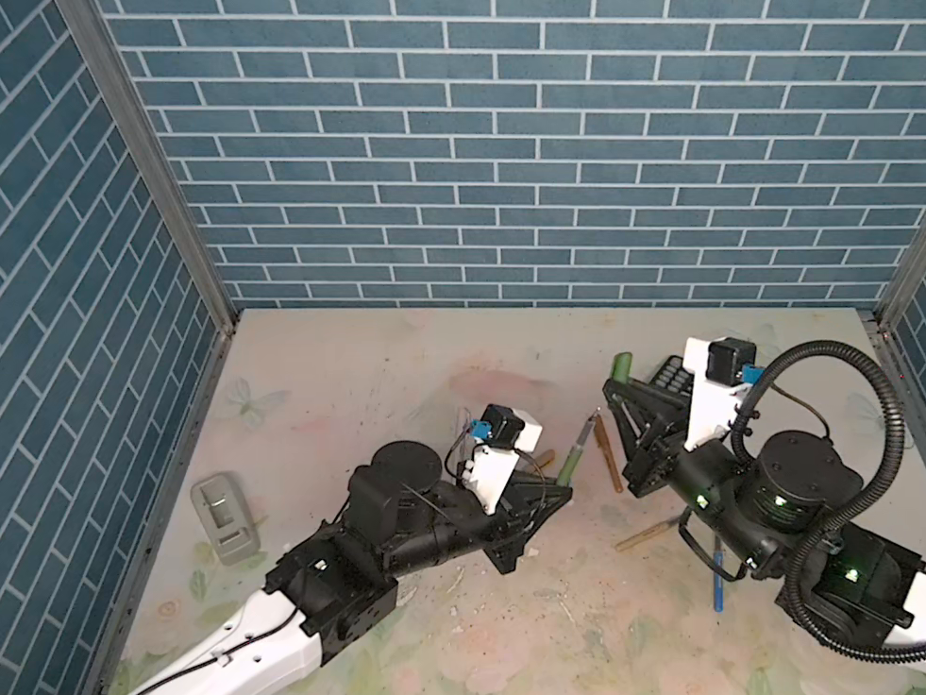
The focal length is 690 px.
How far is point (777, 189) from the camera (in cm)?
108.2
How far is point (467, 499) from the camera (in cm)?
63.2
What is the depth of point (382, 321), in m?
1.233
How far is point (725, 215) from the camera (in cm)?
111.1
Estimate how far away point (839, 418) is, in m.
1.107
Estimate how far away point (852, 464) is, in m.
1.054
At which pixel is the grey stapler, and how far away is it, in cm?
(220, 500), 96.9 cm
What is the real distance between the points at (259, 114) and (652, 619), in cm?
87.7
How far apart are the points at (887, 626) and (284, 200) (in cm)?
98.9
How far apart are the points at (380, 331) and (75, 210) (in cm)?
48.2
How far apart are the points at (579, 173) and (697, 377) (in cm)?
59.2
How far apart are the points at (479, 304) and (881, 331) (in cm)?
73.1
